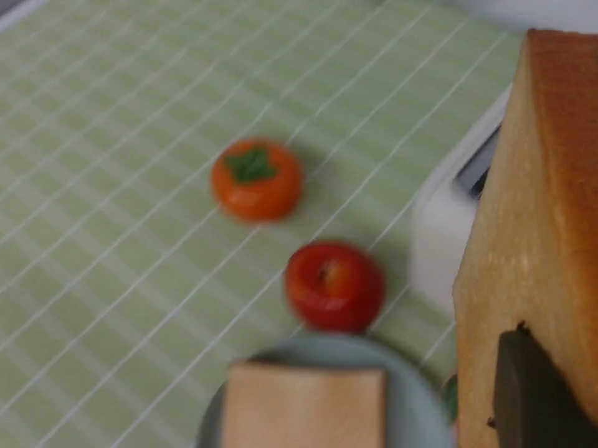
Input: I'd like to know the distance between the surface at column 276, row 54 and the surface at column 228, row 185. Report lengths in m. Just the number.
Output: 0.228
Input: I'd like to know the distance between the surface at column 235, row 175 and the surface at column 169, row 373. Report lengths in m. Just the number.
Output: 0.172
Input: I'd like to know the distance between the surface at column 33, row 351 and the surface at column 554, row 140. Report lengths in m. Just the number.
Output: 0.511
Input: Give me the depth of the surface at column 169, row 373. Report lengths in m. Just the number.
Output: 0.470
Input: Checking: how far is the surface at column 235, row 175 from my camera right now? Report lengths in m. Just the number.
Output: 0.486
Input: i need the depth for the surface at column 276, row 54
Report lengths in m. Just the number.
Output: 0.646
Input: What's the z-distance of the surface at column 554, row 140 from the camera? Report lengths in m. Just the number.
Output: 0.096
